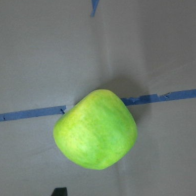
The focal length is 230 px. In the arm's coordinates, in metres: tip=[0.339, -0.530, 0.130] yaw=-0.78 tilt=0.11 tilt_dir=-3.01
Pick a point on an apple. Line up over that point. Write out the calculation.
Apple: pixel (95, 129)
Going straight down, the gripper lands at: (137, 133)
Gap right in the picture: about -0.040 m
Gap up in the picture: about 0.025 m
Picture right, in the arm's axes = (cos(yaw), sin(yaw)) = (cos(-0.78), sin(-0.78)) = (0.711, -0.703)
Picture up, in the arm's axes = (-sin(yaw), cos(yaw)) = (0.703, 0.711)
Move = gap right * picture right + gap up * picture up = -0.040 * (0.711, -0.703) + 0.025 * (0.703, 0.711) = (-0.011, 0.046) m
New position = tip + move = (0.339, -0.530) + (-0.011, 0.046) = (0.328, -0.484) m
Distance to move = sqrt((-0.011)^2 + 0.046^2) = 0.047 m
Lined up to begin with (within 0.02 m)? 0.047 >= 0.02, so no
